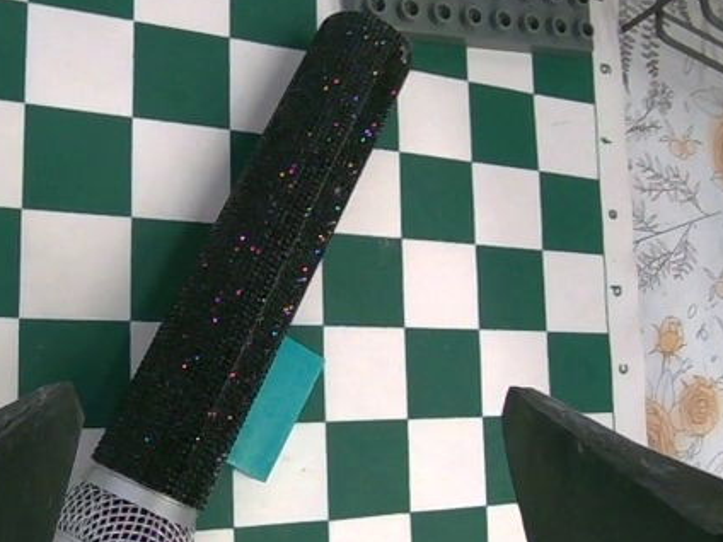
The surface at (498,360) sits 322 mm from the camera.
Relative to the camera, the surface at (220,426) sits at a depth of 221 mm.
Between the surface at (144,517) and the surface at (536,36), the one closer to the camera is the surface at (144,517).
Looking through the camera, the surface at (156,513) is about 202 mm away.
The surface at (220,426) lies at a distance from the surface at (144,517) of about 35 mm.
